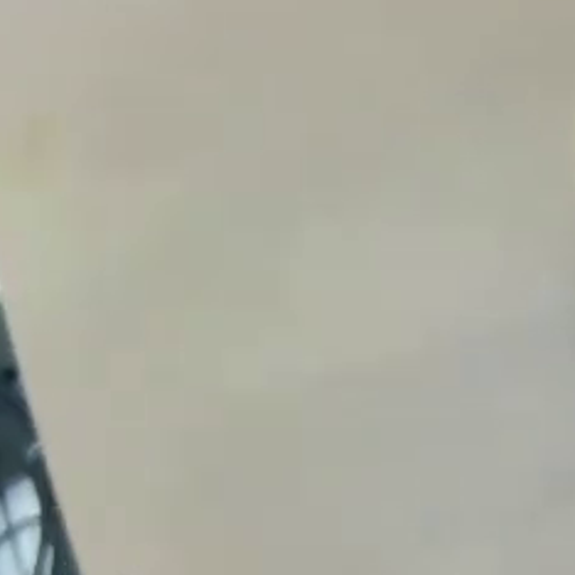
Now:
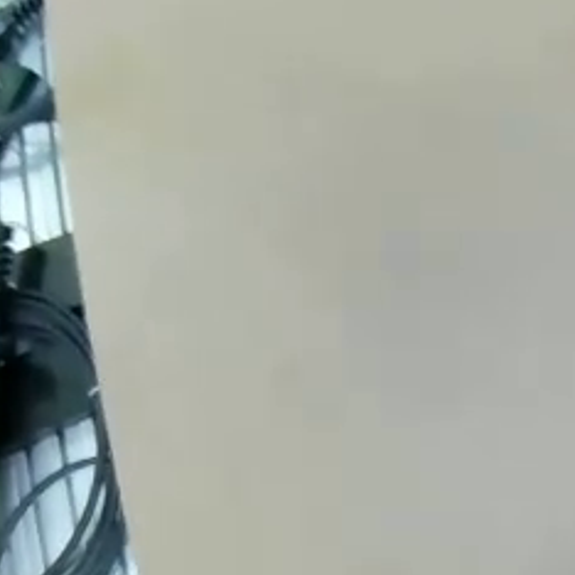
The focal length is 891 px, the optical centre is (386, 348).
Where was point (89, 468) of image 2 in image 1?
[33, 527]
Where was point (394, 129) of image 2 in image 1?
[297, 183]
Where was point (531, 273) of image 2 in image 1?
[436, 308]
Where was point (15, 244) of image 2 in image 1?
out of view
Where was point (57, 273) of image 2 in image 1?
out of view
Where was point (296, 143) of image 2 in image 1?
[206, 203]
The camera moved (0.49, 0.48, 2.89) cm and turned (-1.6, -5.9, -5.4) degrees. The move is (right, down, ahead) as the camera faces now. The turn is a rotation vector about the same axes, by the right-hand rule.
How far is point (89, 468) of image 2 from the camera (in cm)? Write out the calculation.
In image 1: (33, 527)
Lens distortion: too large to triangulate
Estimated depth ≈ 54.3 cm
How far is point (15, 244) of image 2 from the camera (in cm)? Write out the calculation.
In image 1: out of view, so can't triangulate
Estimated depth ≈ 62.1 cm
